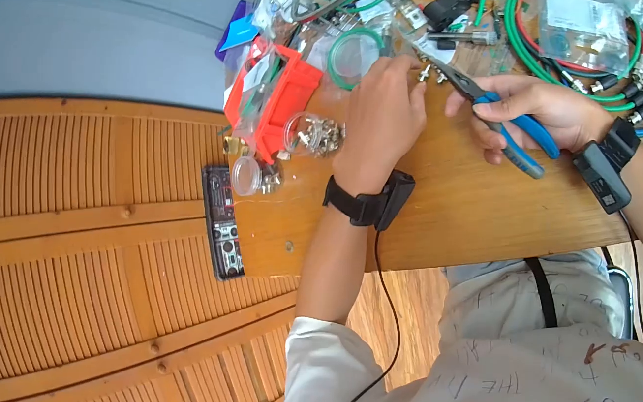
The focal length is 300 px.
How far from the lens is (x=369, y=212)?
0.999ft

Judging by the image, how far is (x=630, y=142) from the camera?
16.5cm

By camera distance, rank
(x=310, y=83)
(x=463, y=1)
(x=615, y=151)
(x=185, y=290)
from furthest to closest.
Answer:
(x=185, y=290) > (x=310, y=83) > (x=463, y=1) > (x=615, y=151)

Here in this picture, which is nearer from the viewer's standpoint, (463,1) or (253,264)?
(463,1)

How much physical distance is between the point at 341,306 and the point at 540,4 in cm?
45.1

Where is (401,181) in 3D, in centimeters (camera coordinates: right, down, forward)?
(8.7, -2.2, 32.3)

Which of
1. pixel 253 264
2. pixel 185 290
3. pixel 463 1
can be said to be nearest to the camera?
pixel 463 1

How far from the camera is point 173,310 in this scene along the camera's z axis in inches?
33.19

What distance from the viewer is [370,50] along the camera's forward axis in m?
0.40

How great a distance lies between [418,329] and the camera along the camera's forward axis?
113.9 cm

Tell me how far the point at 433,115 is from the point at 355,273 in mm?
221

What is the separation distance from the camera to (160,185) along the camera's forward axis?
0.89 m

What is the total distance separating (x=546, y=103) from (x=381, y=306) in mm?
1179

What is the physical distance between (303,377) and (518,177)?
326mm

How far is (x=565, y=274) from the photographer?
0.35m

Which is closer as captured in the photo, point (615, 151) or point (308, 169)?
point (615, 151)

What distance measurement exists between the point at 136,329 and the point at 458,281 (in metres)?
0.87

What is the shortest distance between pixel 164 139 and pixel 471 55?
937 mm

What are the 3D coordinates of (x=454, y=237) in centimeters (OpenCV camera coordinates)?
(16.1, 4.3, 34.3)

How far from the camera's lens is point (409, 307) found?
3.770ft

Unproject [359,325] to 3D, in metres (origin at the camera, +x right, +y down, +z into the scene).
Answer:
(0.164, 0.582, 1.329)

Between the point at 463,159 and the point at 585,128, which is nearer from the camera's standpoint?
the point at 585,128

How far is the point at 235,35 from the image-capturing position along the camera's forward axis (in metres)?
0.60
